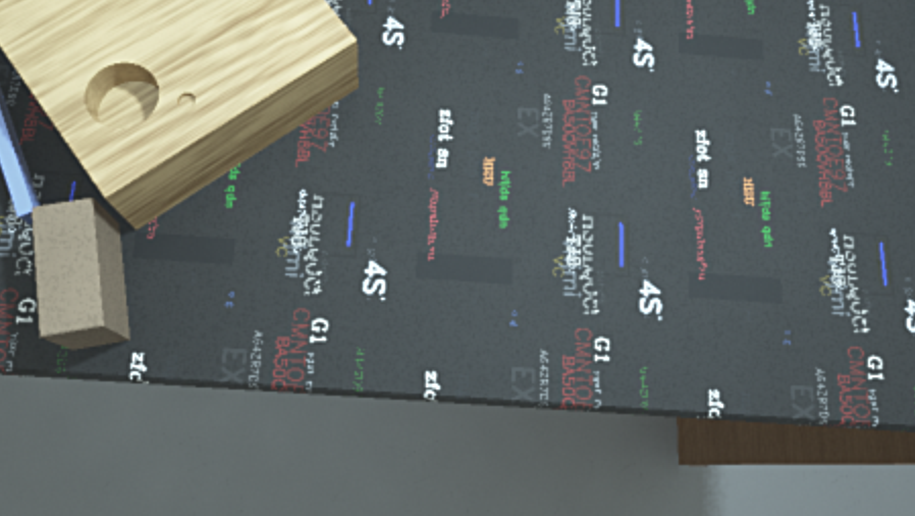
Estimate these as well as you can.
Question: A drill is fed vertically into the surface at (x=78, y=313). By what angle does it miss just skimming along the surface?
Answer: 90°

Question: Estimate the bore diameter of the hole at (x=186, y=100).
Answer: 1 centimeter

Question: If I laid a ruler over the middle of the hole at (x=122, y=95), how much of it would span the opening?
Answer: 4 centimeters

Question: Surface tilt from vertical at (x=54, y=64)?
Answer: 90°

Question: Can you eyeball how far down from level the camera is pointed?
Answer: 73°

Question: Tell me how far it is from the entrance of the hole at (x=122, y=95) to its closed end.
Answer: 2 centimeters

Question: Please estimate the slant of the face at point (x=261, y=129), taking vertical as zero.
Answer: 0°

